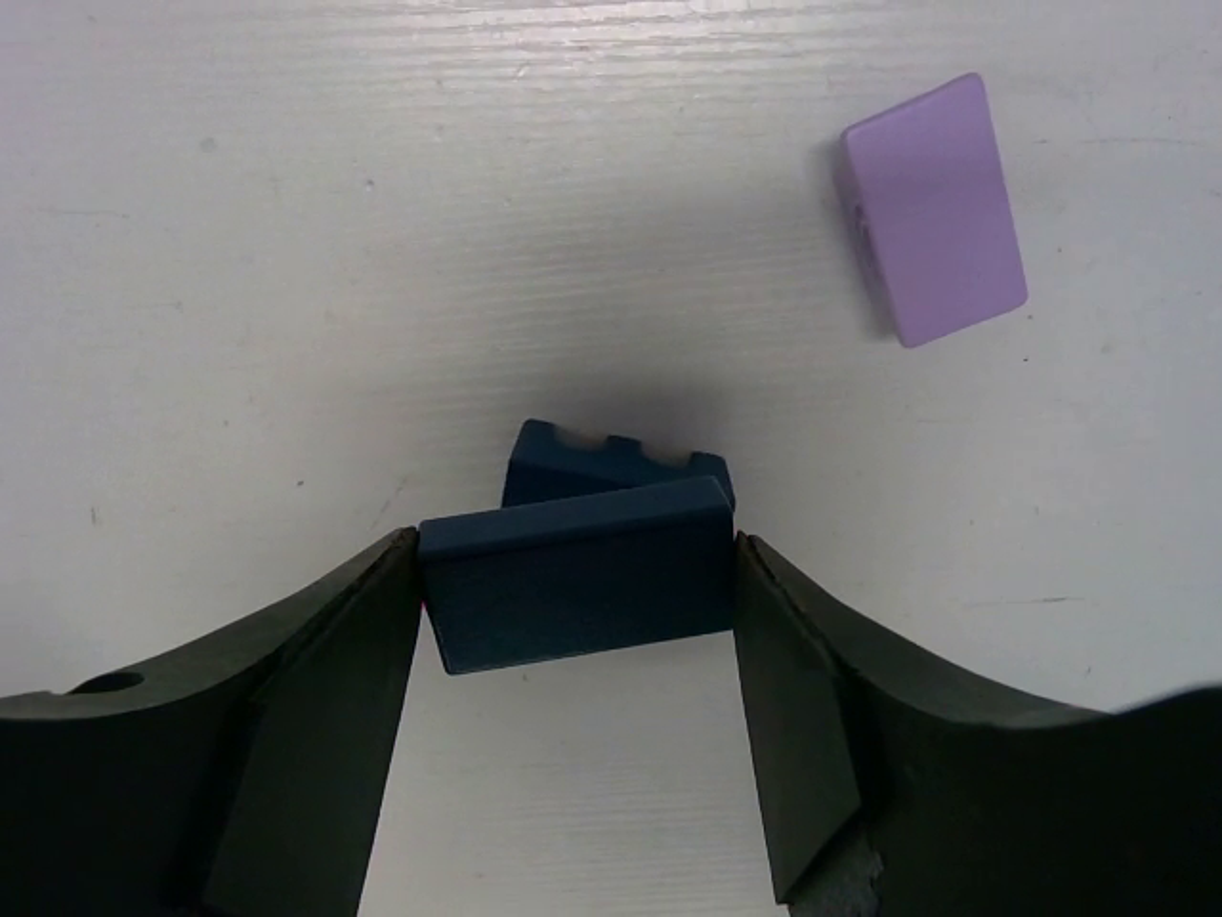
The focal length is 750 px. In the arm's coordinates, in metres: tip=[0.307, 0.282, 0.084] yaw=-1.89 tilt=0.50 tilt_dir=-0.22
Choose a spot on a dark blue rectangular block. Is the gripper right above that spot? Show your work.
Dark blue rectangular block: at (577, 577)
Going straight down, the gripper lands at: (579, 553)
Error right in the image ≈ 0.000 m
Error up in the image ≈ 0.000 m
Image right, in the arm's axes = (cos(yaw), sin(yaw)) = (cos(-1.89), sin(-1.89)) = (-0.314, -0.949)
Image up, in the arm's axes = (-sin(yaw), cos(yaw)) = (0.949, -0.314)
Move = error right × image right + error up × image up = 0.000 × (-0.314, -0.949) + 0.000 × (0.949, -0.314) = (0.000, 0.000) m
New position = tip + move = (0.307, 0.282) + (0.000, 0.000) = (0.307, 0.282) m
Length of the move = √(0.000² + 0.000²) = 0.000 m
Lined up (within 0.02 m)? 0.000 < 0.02, so yes
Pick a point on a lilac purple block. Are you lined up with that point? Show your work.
Lilac purple block: at (934, 211)
Going straight down, the gripper lands at: (579, 553)
Error right in the image ≈ 0.075 m
Error up in the image ≈ 0.063 m
Image right, in the arm's axes = (cos(yaw), sin(yaw)) = (cos(-1.89), sin(-1.89)) = (-0.314, -0.949)
Image up, in the arm's axes = (-sin(yaw), cos(yaw)) = (0.949, -0.314)
Move = error right × image right + error up × image up = 0.075 × (-0.314, -0.949) + 0.063 × (0.949, -0.314) = (0.036, -0.091) m
New position = tip + move = (0.307, 0.282) + (0.036, -0.091) = (0.343, 0.191) m
Length of the move = √(0.036² + (-0.091)²) = 0.098 m
Lined up (within 0.02 m)? 0.098 ≥ 0.02, so no
